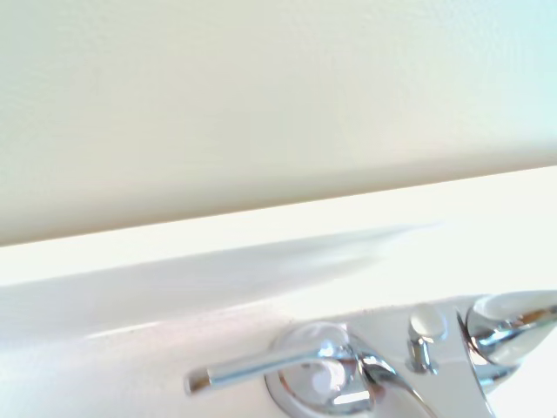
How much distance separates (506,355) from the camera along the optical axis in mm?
238

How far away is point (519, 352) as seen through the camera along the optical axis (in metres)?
0.239

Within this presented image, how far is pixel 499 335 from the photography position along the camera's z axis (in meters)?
0.237

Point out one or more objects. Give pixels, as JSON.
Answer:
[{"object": "chrome lever", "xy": [262, 370]}]
